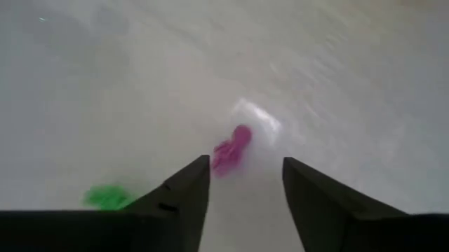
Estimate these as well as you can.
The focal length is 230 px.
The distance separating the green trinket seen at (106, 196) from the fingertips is 10 cm.
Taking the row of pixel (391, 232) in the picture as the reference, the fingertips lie above it.
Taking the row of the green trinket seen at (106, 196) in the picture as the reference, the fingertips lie above it.
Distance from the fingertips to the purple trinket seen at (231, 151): 4 cm.
